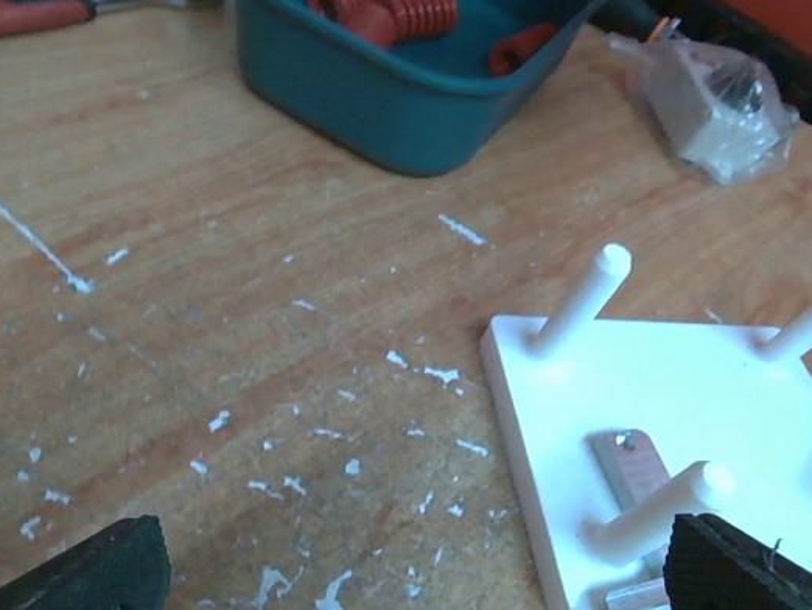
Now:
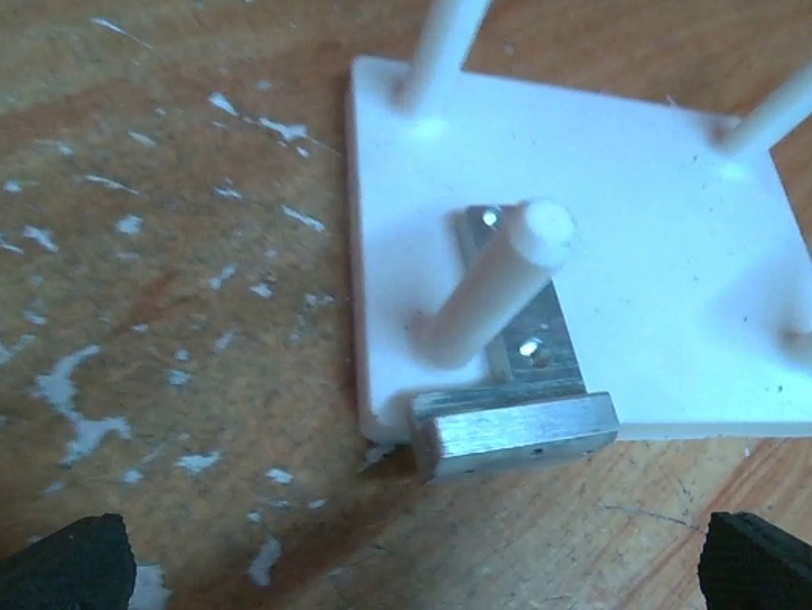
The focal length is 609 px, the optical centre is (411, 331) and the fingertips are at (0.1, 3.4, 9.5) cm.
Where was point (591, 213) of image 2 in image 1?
[681, 423]
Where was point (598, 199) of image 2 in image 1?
[683, 410]
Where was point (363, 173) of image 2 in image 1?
[518, 412]
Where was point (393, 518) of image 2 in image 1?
out of view
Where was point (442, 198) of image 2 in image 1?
[577, 424]
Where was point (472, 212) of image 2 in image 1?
[606, 436]
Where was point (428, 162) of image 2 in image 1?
[560, 395]
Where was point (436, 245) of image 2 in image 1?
[581, 463]
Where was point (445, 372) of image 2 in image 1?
[617, 569]
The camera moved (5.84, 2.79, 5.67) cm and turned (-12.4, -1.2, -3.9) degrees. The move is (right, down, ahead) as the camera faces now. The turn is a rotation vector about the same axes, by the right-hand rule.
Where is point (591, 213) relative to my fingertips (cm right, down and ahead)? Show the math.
Match in image 1: (681, 423)
Lens distortion: small
Without the rotation = (681, 423) rotated by (12.4, 1.2, 3.9) degrees = (691, 309)
Disparity in x = 691 − 591 = 100 px
Pixels from centre = 691 − 411 = 280 px
Depth = (focal length × move right − pixels from centre × move ahead) ÷ disparity = (609 × 5.84 − 280 × 5.67) ÷ 100 = (3556.56 − 1587.6) ÷ 100 = 1968.96 ÷ 100 = 19.7 cm
Right of the camera = (x − centre x) × depth ÷ focal length = (591 − 411) × 19.7 ÷ 609 = 5.8 cm
Down from the camera = (y − centre y) × depth ÷ focal length = (213 − 331) × 19.7 ÷ 609 = -3.8 cm
Offset = (right, down, depth) − fingertips = (5.8, -3.8, 19.7) − (0.1, 3.4, 9.5) = (5.7, -7.2, 10.2) cm
Would closing now pinch that exact spot? no
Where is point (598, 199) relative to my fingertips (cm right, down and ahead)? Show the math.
Match in image 1: (683, 410)
Lens distortion: small
Without the rotation = (683, 410) rotated by (12.4, 1.2, 3.9) degrees = (695, 297)
Disparity in y = 297 − 199 = 98 px
Pixels from centre = 297 − 331 = -34 px
Depth = (focal length × move down − pixels from centre × move ahead) ÷ disparity = (609 × 2.79 − (-34) × 5.67) ÷ 98 = (1699.11 − (-192.78)) ÷ 98 = 1891.89 ÷ 98 = 19.3 cm
Right of the camera = (x − centre x) × depth ÷ focal length = (598 − 411) × 19.3 ÷ 609 = 5.9 cm
Down from the camera = (y − centre y) × depth ÷ focal length = (199 − 331) × 19.3 ÷ 609 = -4.2 cm
Offset = (right, down, depth) − fingertips = (5.9, -4.2, 19.3) − (0.1, 3.4, 9.5) = (5.8, -7.6, 9.8) cm
Would closing now pinch that exact spot? no
